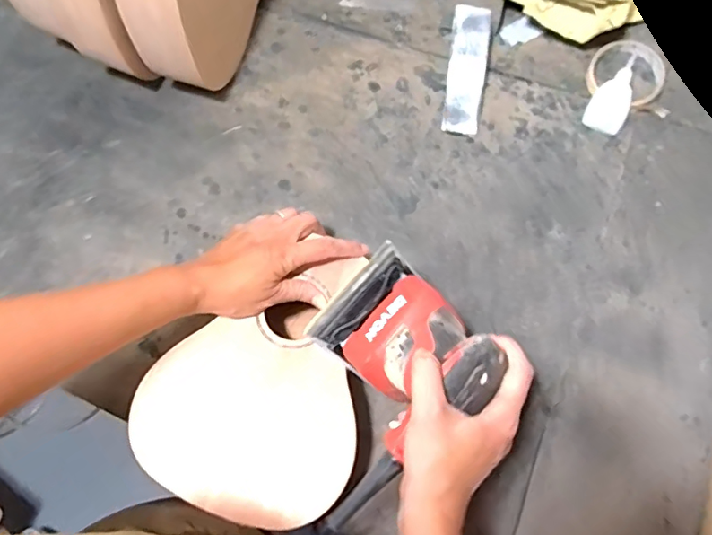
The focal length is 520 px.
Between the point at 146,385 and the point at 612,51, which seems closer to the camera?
the point at 146,385

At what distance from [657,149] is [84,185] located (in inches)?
26.21

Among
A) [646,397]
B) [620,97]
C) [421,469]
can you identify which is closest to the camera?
[421,469]

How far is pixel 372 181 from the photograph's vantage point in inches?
23.82

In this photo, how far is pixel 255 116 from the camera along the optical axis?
2.080ft

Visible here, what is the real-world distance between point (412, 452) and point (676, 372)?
0.323m

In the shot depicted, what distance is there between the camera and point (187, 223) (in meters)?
0.605

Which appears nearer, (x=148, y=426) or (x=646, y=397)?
(x=148, y=426)

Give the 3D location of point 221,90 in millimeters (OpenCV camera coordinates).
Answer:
(-164, -217, 638)

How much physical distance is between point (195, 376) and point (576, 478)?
378mm

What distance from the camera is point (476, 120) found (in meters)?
0.605

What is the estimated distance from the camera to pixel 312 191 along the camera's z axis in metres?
0.607

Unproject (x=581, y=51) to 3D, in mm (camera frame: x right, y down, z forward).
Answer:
(271, -260, 628)

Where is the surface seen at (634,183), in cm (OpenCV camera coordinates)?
(31.2, -9.4, 58.4)

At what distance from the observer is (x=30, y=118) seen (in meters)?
0.637

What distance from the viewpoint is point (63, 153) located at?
62.4cm

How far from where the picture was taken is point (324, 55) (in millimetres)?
646

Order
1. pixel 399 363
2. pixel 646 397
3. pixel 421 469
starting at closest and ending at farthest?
pixel 421 469 → pixel 399 363 → pixel 646 397

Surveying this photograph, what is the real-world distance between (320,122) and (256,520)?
0.430m

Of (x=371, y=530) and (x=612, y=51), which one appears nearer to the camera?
(x=371, y=530)

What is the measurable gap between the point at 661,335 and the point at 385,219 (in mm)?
312

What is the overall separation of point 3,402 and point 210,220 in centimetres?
30.3

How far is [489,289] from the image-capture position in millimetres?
565
